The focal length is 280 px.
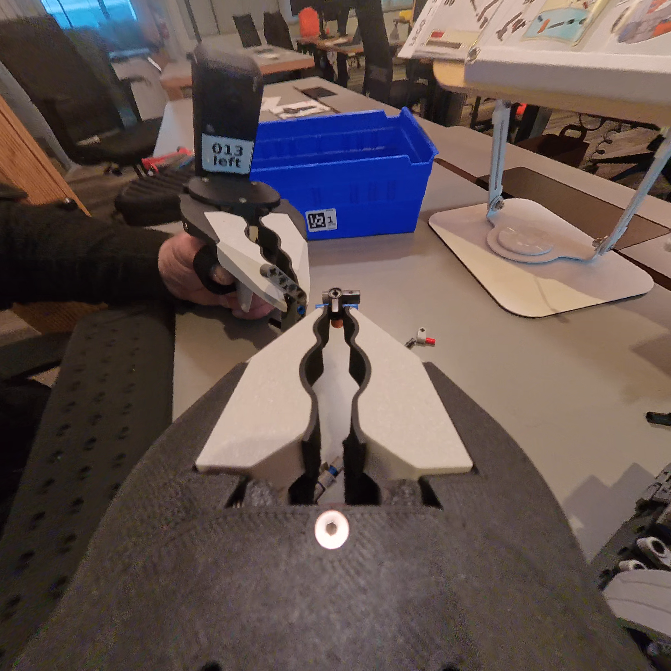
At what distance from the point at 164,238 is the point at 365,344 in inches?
11.70

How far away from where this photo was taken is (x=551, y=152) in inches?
71.91

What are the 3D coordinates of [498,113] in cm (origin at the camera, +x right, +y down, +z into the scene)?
(16.8, -23.0, 29.1)

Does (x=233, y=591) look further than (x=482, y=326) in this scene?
No

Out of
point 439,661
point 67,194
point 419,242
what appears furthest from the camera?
point 67,194

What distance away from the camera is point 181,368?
27.8 cm

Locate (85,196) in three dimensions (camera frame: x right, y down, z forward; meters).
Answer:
(-2.351, -1.301, 2.643)

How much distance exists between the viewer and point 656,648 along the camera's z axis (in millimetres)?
107

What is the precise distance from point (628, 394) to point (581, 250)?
0.193 meters

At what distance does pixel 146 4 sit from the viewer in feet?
10.606

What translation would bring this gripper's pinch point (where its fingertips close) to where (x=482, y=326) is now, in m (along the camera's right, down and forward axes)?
(0.146, 0.006, 0.129)

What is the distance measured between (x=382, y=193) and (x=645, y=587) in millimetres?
372

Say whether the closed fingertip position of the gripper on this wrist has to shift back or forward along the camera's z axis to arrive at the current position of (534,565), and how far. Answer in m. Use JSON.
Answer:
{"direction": "back", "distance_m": 0.104}

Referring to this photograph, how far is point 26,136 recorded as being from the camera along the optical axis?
1.650 feet

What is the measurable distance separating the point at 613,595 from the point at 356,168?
0.376 m

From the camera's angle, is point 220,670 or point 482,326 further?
point 482,326

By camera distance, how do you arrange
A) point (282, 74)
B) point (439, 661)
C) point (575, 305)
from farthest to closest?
1. point (282, 74)
2. point (575, 305)
3. point (439, 661)

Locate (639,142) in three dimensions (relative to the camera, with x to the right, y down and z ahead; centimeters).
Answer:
(219.8, -139.5, 203.4)

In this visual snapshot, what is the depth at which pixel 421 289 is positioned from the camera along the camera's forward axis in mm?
324

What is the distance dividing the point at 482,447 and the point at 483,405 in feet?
0.602

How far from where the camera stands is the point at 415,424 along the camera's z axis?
7.3cm

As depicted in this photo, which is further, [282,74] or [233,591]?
[282,74]

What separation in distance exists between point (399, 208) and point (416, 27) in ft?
0.659

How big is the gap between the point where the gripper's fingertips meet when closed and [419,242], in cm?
28.2

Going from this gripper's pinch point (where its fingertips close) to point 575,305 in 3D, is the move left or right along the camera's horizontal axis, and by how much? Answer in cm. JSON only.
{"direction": "right", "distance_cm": 24.2}

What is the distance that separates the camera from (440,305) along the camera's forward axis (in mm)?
306

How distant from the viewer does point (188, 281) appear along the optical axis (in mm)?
260
